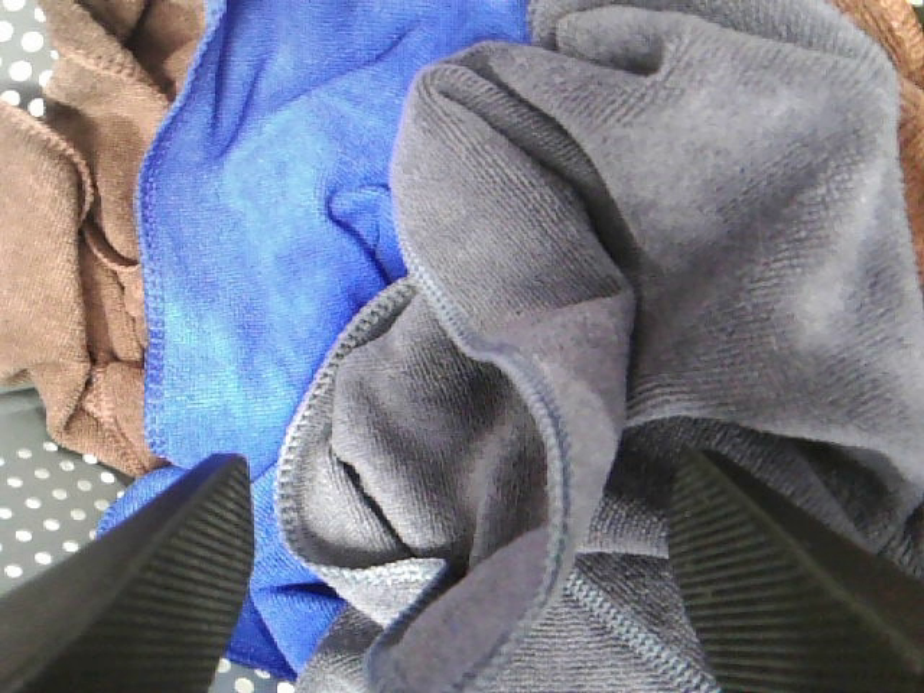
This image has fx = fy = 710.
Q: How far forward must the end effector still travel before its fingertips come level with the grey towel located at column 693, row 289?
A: 3.8 cm.
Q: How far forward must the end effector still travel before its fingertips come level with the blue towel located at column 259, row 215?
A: 12.0 cm.
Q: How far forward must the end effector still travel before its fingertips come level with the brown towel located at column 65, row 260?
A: 12.1 cm.
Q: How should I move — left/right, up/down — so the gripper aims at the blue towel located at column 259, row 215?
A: Left: 6.1 cm, up: 2.2 cm.
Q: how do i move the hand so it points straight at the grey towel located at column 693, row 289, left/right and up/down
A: Right: 4.9 cm, up: 2.5 cm.
